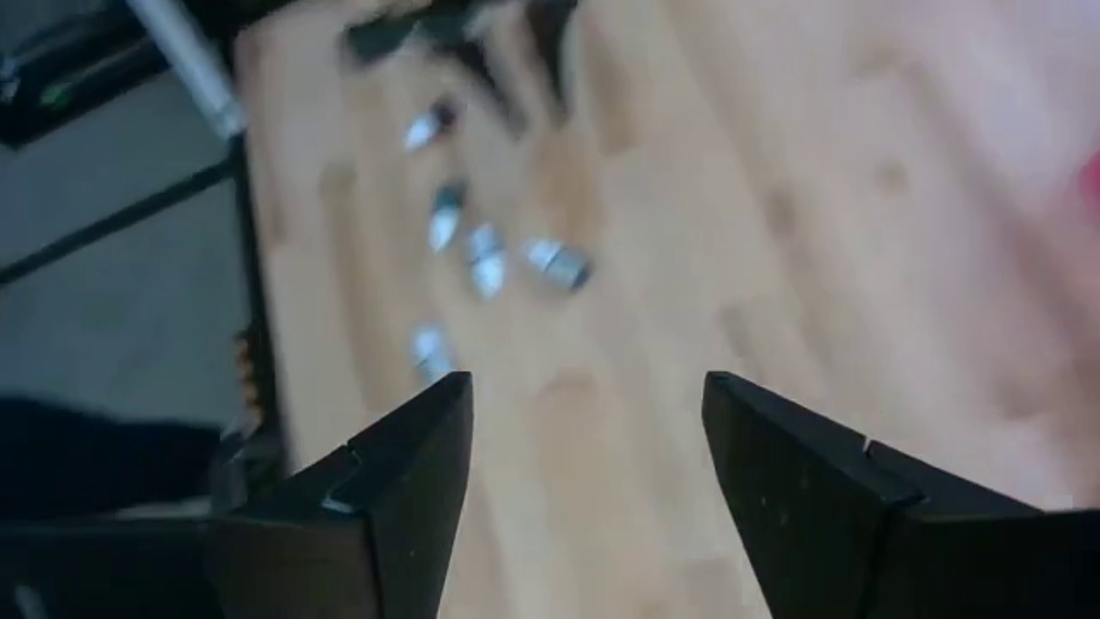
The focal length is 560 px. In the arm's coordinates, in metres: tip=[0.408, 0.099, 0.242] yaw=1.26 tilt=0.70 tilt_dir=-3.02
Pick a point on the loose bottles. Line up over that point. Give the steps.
Loose bottles: at (487, 269)
Going straight down, the gripper lands at: (702, 440)
Offset right in the picture ~ -0.139 m
Offset up in the picture ~ 0.118 m
Picture right, in the arm's axes = (cos(yaw), sin(yaw)) = (cos(1.26), sin(1.26)) = (0.306, 0.952)
Picture up, in the arm's axes = (-sin(yaw), cos(yaw)) = (-0.952, 0.306)
Move = offset right * picture right + offset up * picture up = -0.139 * (0.306, 0.952) + 0.118 * (-0.952, 0.306) = (-0.155, -0.096) m
New position = tip + move = (0.408, 0.099) + (-0.155, -0.096) = (0.253, 0.003) m
Length of the move = sqrt((-0.155)**2 + (-0.096)**2) = 0.182 m
Lined up before moving (within 0.02 m)? 0.182 >= 0.02, so no
